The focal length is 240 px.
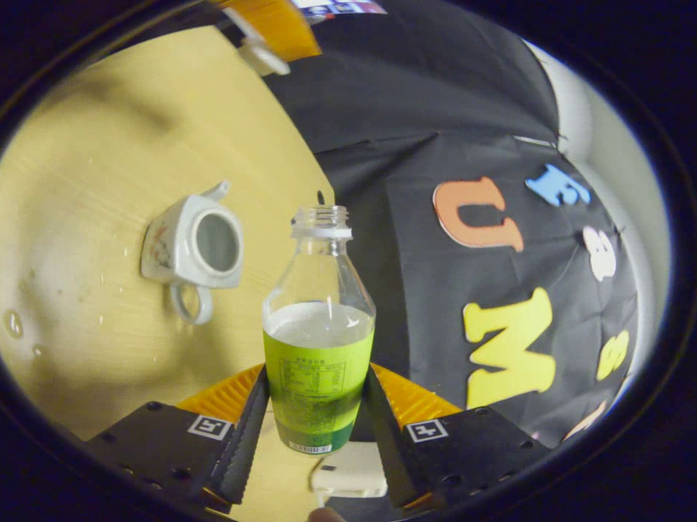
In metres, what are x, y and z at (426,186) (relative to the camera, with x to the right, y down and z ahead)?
(0.284, -0.299, 0.763)

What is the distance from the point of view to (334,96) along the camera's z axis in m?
0.673

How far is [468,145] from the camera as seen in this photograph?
2.798 ft

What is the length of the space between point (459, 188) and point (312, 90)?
2.184ft

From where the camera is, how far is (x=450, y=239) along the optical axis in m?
0.655

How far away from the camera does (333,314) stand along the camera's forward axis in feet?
0.319

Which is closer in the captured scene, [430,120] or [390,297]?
[390,297]

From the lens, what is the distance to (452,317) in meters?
0.553

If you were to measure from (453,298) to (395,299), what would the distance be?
0.161m

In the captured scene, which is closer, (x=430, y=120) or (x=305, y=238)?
(x=305, y=238)

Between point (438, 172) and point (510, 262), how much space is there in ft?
1.492

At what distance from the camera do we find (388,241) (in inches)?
27.02

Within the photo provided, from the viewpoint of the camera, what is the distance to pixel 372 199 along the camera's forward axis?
77.4 cm

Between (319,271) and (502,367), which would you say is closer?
(319,271)

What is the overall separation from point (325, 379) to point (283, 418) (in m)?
0.052

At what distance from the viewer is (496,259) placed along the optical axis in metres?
0.603

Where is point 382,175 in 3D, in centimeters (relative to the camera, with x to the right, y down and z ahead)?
(13.5, -36.9, 82.6)

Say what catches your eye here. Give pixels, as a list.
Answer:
- teapot (191, 246)
- green-labelled water bottle (319, 348)
- lid (262, 56)
